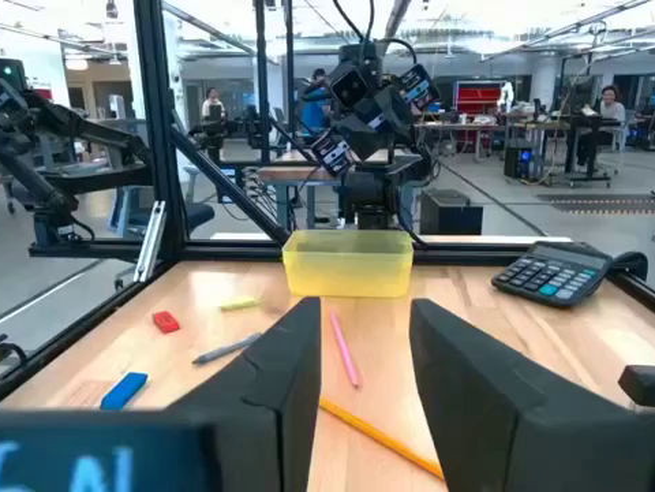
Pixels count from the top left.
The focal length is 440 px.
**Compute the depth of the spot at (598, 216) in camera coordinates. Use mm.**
Roughly 4045 mm from the viewpoint.

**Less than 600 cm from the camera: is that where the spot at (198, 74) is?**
yes

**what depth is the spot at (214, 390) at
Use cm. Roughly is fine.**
About 6 cm from the camera.

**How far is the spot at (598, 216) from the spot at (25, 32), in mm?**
Around 5804 mm, point to point.

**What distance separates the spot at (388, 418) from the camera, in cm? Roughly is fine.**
About 37 cm.

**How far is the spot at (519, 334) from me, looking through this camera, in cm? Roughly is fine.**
The depth is 51 cm.

